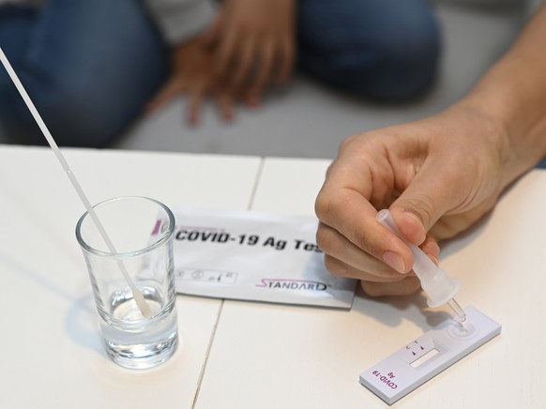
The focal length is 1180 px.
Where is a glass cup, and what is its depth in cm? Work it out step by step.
Pixel: (138, 268)
Edge pixels: (121, 197), (144, 368)
Size in the image = √((144 - 121)² + (368 - 197)²) = 173 px
Physical size ≈ 7.8 cm
Distance = focal length · physical size / size in the image = 1180 · 7.8 / 173 = 53.2 cm
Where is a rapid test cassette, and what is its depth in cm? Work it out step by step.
Pixel: (428, 355)
Edge pixels: (370, 389), (492, 320)
Size in the image = √((492 - 370)² + (389 - 320)²) = 140 px
Physical size ≈ 6.3 cm
Distance = focal length · physical size / size in the image = 1180 · 6.3 / 140 = 53.1 cm
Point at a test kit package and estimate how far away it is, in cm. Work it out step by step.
Pixel: (254, 259)
Edge pixels: (174, 240), (354, 283)
Size in the image = √((354 - 174)² + (283 - 240)²) = 185 px
Physical size ≈ 9.3 cm
Distance = focal length · physical size / size in the image = 1180 · 9.3 / 185 = 59.3 cm
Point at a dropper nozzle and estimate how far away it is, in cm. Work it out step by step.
Pixel: (428, 272)
Edge pixels: (381, 210), (464, 320)
Size in the image = √((464 - 381)² + (320 - 210)²) = 138 px
Physical size ≈ 6.3 cm
Distance = focal length · physical size / size in the image = 1180 · 6.3 / 138 = 53.9 cm
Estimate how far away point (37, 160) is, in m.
0.68
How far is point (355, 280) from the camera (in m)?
0.58
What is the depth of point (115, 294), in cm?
53.5
